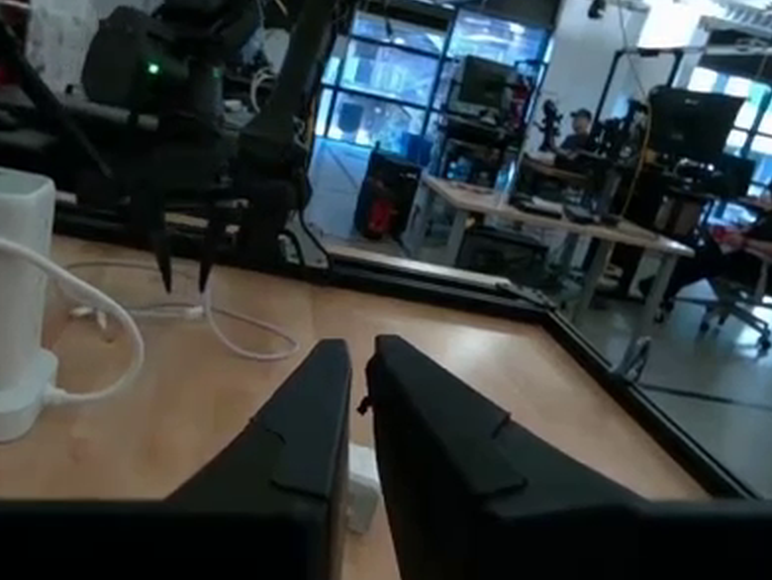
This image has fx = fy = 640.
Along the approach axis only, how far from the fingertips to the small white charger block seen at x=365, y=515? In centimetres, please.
About 19.4cm.
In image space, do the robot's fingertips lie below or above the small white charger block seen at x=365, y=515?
Above.
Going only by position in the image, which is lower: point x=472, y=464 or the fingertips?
Point x=472, y=464.
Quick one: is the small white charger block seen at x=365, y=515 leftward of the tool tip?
No.
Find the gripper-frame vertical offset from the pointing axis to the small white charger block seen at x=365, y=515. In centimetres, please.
Down 21.7cm.
